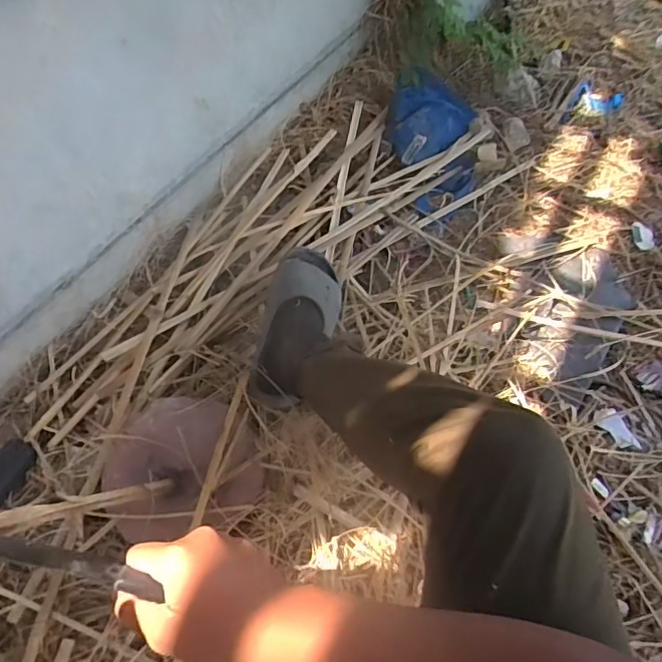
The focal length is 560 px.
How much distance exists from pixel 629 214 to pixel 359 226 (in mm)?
525

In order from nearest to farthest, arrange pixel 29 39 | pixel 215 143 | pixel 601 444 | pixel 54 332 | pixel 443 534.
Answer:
pixel 443 534, pixel 29 39, pixel 601 444, pixel 54 332, pixel 215 143

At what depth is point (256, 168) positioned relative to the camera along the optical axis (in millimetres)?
1159

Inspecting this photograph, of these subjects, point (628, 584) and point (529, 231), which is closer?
point (628, 584)

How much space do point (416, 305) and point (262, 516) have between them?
46.1 centimetres

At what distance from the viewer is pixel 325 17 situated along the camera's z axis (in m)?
1.200

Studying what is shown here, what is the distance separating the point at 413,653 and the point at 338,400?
0.353 metres

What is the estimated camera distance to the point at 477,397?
1.860ft

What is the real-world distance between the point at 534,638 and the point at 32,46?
808mm

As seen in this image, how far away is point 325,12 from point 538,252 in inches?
26.63

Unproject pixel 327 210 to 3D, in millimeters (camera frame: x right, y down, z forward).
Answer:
(-7, -238, 1103)

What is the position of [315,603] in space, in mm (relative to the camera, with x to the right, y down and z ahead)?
(-10, 183, 375)

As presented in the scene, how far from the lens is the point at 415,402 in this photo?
1.969 ft

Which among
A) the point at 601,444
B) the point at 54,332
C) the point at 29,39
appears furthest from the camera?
the point at 54,332

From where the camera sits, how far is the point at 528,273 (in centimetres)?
101.0

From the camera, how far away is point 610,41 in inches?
55.85

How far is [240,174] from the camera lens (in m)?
1.157

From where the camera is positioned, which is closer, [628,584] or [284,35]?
[628,584]

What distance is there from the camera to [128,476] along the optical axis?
29.43 inches

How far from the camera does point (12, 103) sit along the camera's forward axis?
0.695 meters

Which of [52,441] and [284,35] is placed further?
[284,35]

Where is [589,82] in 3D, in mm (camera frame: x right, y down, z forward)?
(618, -594, 1338)

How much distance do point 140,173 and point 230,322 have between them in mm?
292
